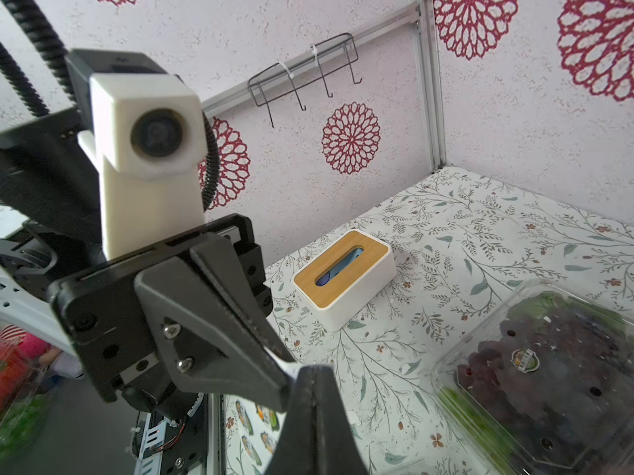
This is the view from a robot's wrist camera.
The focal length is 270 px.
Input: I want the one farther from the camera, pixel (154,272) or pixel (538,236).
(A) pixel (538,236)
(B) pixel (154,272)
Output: (A)
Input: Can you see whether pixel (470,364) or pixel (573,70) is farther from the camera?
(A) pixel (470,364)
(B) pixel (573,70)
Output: (B)
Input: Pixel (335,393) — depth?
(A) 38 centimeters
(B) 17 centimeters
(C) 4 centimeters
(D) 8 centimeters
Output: (D)
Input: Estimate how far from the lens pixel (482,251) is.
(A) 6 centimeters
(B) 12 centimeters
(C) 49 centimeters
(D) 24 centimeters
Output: (C)
